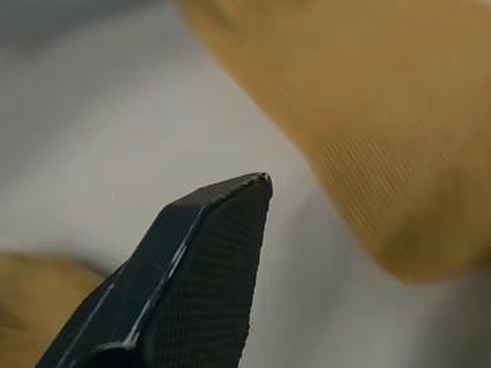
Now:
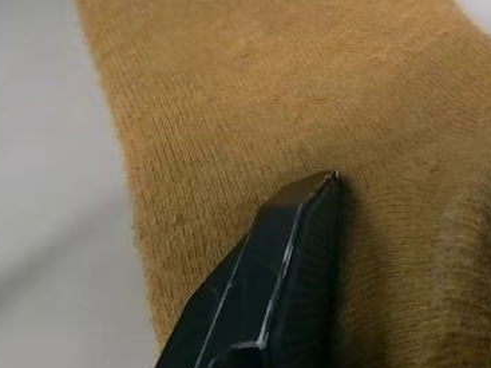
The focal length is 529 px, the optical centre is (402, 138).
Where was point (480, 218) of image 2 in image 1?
moved
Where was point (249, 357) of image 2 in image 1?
on the gripper
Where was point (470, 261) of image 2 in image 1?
moved
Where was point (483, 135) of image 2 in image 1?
moved
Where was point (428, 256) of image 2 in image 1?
moved
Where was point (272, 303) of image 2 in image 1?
on the gripper
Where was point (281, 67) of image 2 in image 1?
moved
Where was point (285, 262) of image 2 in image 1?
on the gripper
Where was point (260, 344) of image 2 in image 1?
on the gripper
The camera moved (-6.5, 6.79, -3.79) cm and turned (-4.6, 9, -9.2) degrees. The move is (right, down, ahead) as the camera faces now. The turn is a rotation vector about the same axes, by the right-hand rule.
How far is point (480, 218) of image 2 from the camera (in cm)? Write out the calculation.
Match in image 1: it moved, so can't triangulate
Estimated depth ≈ 8.6 cm
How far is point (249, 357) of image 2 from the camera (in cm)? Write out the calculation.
Match in image 1: it moves with the camera, so can't triangulate
Estimated depth ≈ 5.9 cm
